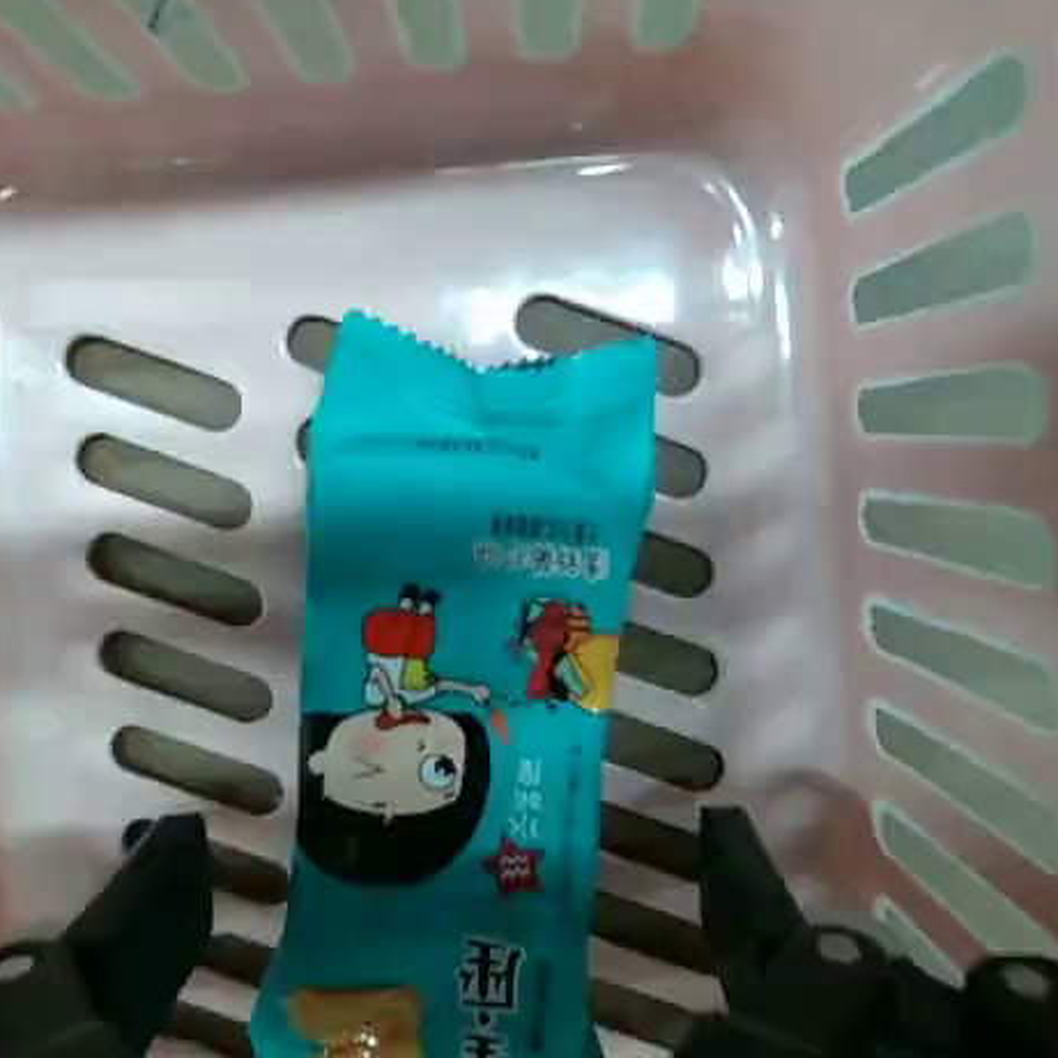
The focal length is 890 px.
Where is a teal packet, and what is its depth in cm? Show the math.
Location: (479, 495)
Endpoints: (302, 682), (601, 712)
Apparent size = √((601 − 302)² + (712 − 682)²) = 301 px
Real size ≈ 4.3 cm
Distance = focal length × real size / apparent size = 890 × 4.3 / 301 = 12.7 cm
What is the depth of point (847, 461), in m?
0.14
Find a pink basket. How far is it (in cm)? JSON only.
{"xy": [914, 205], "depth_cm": 11.5}
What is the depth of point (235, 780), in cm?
16.7
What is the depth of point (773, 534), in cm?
15.8
